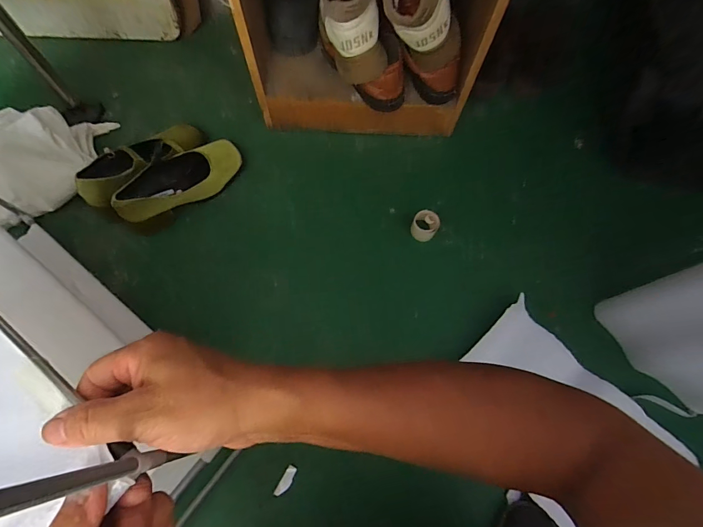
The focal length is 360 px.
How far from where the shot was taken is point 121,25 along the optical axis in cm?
82.0

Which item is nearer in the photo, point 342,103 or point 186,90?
point 342,103

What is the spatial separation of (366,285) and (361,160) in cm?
25.8

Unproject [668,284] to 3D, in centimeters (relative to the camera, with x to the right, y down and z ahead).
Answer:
(54.3, 3.7, 61.5)

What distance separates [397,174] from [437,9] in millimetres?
279

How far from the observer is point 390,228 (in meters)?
0.715

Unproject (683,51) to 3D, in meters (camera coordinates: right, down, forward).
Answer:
(0.485, -0.309, 0.525)

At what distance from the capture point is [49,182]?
2.088 ft

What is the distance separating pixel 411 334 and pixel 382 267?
0.466 feet

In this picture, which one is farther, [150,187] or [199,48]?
[199,48]

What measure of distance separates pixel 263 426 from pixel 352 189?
0.564 metres

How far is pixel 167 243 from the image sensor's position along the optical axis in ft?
2.247

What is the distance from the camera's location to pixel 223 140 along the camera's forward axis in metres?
0.706

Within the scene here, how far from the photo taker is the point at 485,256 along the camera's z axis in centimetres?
69.2

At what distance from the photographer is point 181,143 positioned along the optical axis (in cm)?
68.8

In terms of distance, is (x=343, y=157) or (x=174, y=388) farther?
(x=343, y=157)

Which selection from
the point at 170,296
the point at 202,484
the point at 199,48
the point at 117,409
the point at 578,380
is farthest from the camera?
the point at 199,48

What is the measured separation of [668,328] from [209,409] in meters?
0.818

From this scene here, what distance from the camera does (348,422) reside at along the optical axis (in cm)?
23.9

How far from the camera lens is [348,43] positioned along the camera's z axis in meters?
0.560

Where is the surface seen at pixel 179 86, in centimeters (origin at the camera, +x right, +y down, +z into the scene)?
(-36.5, -37.6, 76.3)

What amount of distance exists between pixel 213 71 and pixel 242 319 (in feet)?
1.791

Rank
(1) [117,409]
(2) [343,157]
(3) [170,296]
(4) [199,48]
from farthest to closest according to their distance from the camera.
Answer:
(4) [199,48], (2) [343,157], (3) [170,296], (1) [117,409]
